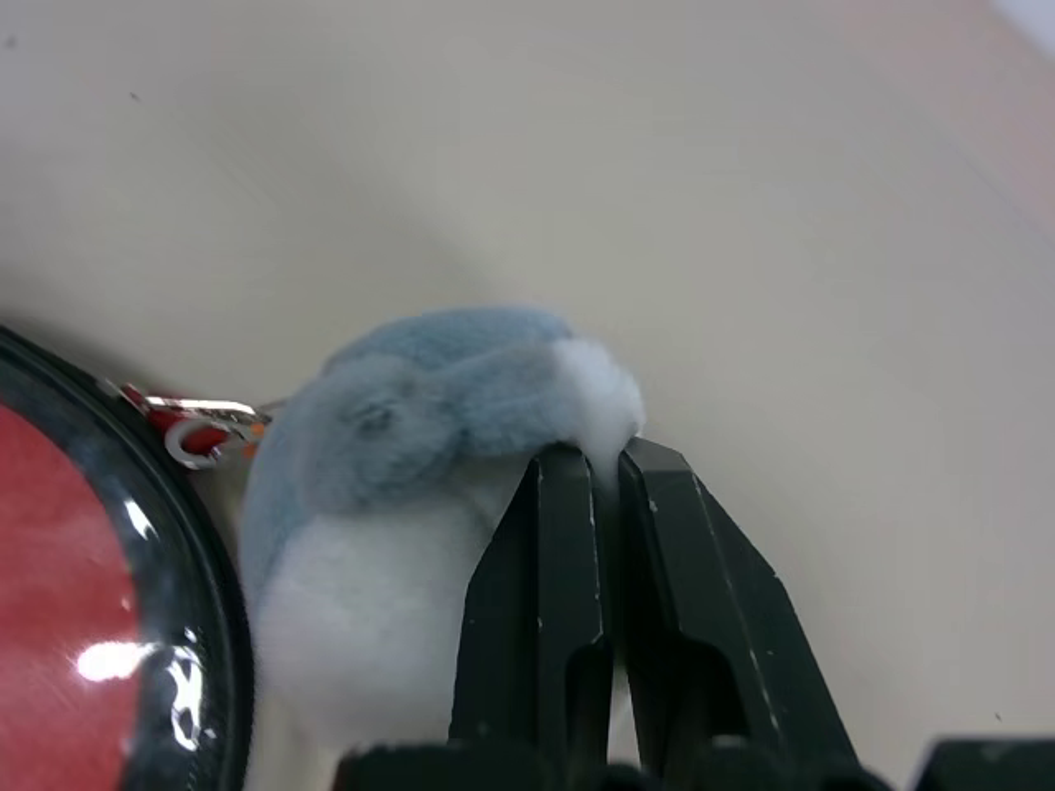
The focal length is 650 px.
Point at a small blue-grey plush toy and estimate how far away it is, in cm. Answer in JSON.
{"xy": [389, 465], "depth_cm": 8.6}
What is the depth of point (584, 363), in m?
0.090
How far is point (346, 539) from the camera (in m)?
0.087
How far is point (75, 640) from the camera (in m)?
0.136
